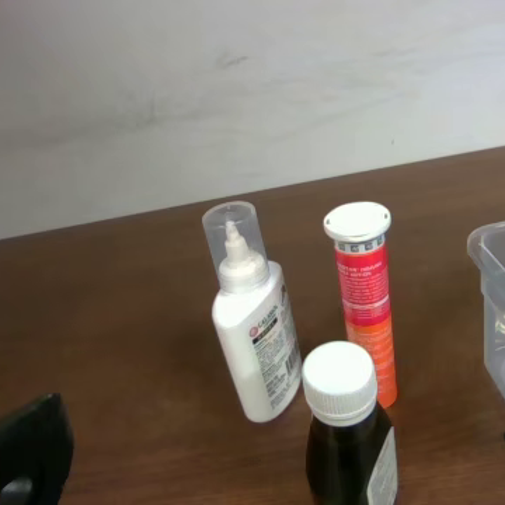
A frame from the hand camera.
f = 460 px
1. Which is closer to your fingertips, the dark bottle at x=351, y=450 or the white bottle at x=251, y=307?
the dark bottle
2. Is the white cap at x=338, y=365 beyond where the jaws end up after a 16 cm advance along their pointing direction? Return a boolean.
false
3. Align with the white cap at x=338, y=365: left or right?
right
